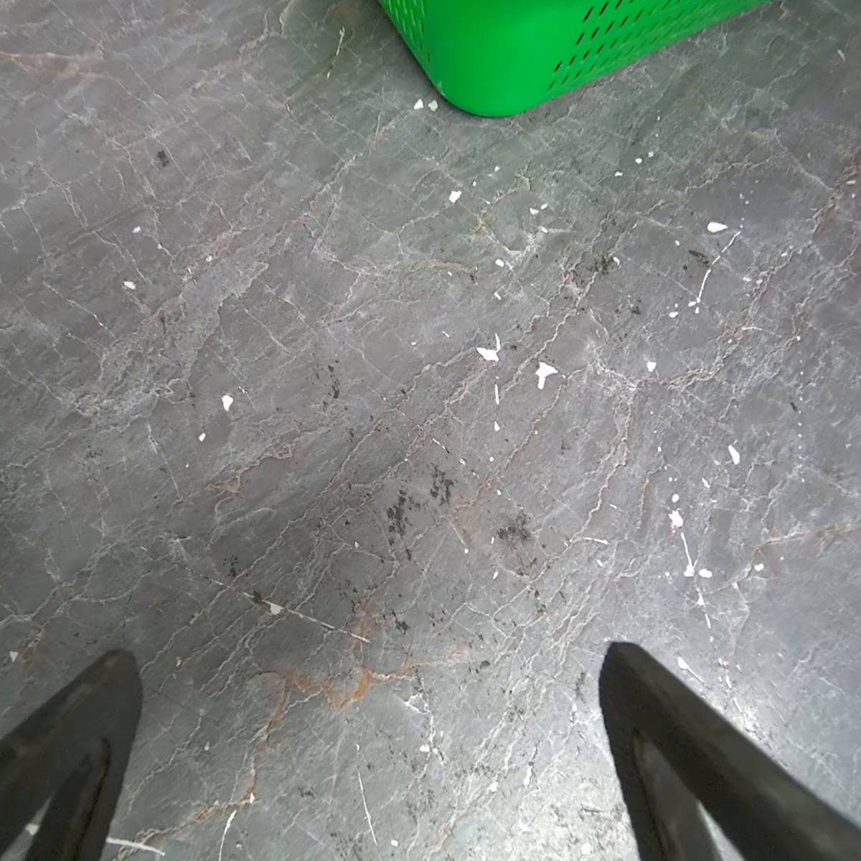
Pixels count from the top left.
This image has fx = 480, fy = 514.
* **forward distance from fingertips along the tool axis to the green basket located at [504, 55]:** 17.2 cm
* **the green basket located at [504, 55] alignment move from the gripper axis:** right 5.3 cm / up 12.0 cm
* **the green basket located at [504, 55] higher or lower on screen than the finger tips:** higher
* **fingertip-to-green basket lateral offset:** right 5.3 cm
